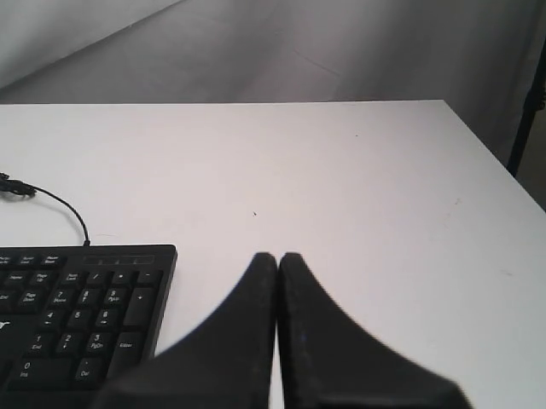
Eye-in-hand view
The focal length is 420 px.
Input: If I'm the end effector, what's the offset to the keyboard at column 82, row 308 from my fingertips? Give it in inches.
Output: 5.4 in to the left; 4.5 in down; 6.2 in forward
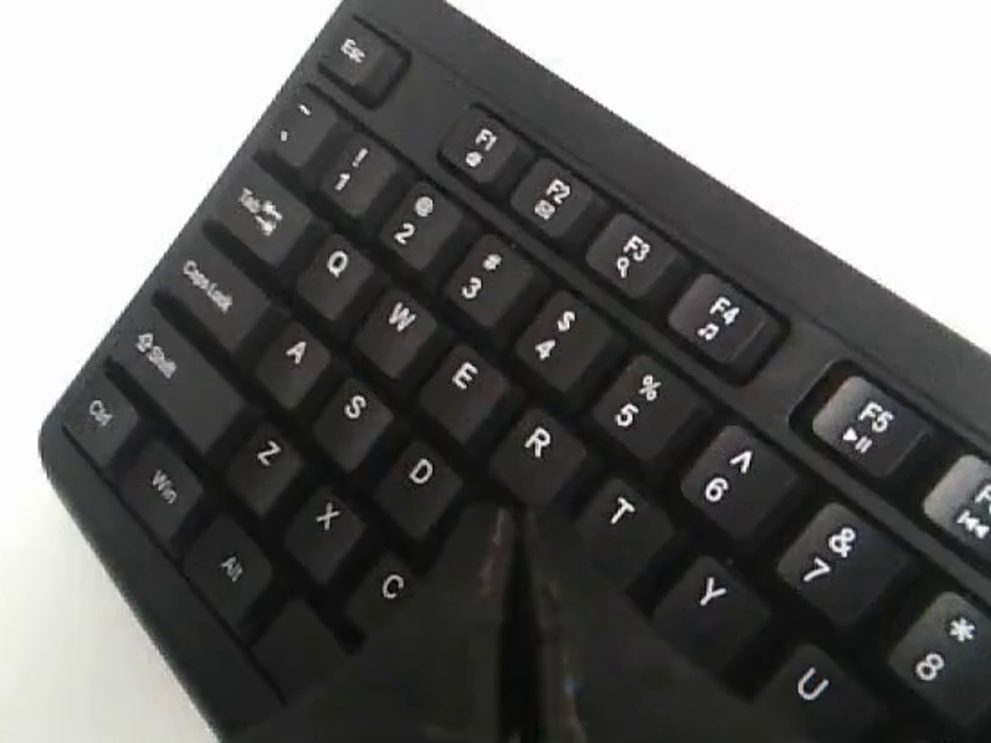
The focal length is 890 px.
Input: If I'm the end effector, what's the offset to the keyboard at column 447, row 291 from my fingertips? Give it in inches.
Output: 0.5 in to the left; 1.1 in up; 2.5 in forward
